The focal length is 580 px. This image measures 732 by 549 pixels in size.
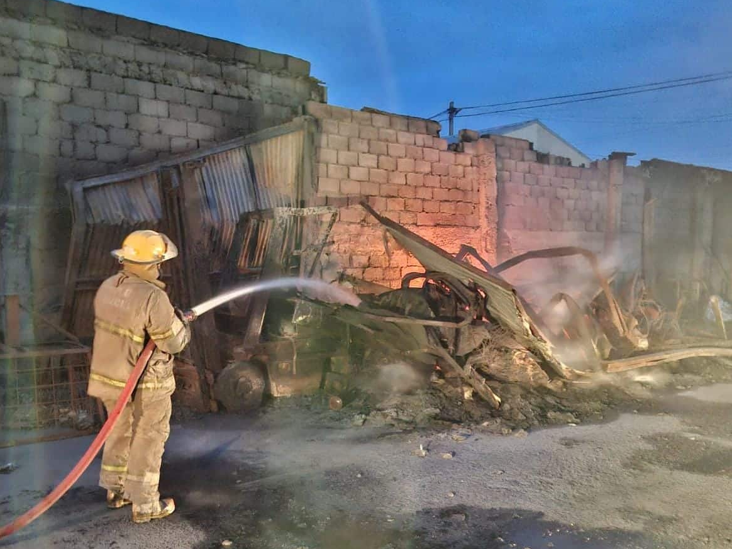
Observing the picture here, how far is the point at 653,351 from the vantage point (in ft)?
24.9

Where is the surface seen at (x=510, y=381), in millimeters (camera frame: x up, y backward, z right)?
(-1204, -6520, 1627)

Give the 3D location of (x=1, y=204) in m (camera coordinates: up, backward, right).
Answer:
(0.76, -6.40, -3.95)

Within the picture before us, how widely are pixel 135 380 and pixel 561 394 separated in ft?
15.5

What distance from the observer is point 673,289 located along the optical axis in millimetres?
12288

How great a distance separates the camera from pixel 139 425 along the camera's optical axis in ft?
12.1

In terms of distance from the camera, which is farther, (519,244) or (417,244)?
(519,244)

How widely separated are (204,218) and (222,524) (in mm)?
4460

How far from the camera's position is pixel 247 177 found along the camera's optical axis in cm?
790

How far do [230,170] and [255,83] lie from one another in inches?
57.9

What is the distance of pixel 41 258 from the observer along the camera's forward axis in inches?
262

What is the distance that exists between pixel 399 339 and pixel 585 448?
2.29 meters

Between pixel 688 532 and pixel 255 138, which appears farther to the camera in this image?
pixel 255 138

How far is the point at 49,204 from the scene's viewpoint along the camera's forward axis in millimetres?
6655

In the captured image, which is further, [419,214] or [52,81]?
[419,214]

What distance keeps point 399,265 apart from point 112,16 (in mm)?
5173

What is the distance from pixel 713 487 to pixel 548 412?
6.27 ft

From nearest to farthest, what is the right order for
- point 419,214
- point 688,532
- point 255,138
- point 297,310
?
point 688,532 < point 297,310 < point 255,138 < point 419,214

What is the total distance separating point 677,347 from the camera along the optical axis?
7.91 meters

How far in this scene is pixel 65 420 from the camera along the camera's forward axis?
5556mm

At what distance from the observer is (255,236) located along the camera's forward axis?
719 cm

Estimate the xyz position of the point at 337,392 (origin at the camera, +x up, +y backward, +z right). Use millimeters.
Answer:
(-1335, -6570, -321)

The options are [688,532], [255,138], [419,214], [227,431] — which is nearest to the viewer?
[688,532]
